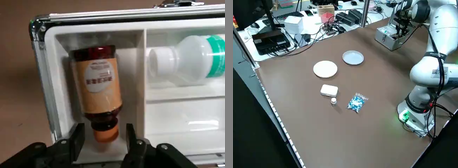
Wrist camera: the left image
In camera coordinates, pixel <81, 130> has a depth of 14 centimetres.
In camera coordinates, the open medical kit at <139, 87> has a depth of 15 centimetres.
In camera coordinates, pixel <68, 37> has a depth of 12 centimetres.
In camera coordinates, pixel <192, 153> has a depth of 15 centimetres.
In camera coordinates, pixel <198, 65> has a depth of 12 centimetres.
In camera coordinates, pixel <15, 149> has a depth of 27 centimetres.
